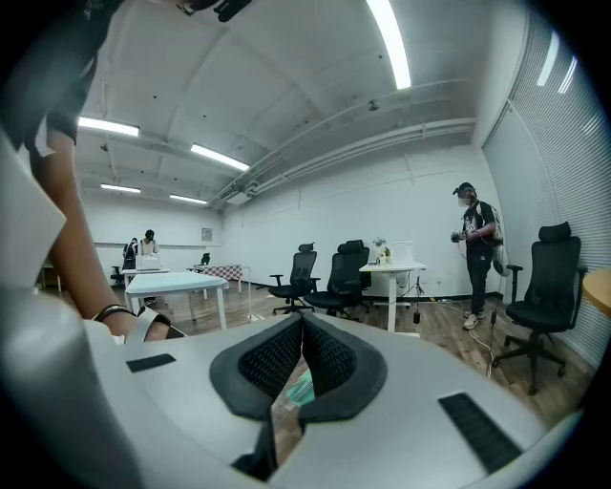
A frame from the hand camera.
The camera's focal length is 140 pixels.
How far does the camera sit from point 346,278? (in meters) 1.74
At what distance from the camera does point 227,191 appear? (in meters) 4.05
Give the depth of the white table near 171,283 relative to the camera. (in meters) 0.89
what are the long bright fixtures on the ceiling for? lighting the room
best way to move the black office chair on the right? roll it by its backrest
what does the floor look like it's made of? wood or wood-look planks
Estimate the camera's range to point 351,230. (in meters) 2.69
